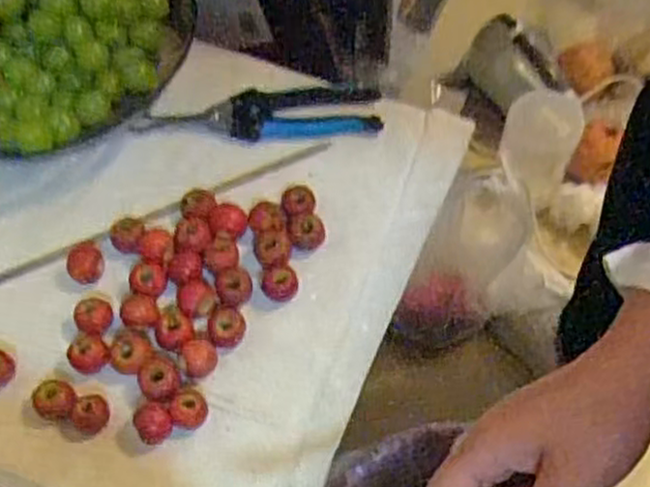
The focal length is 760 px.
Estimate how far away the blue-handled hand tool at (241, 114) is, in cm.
61.0
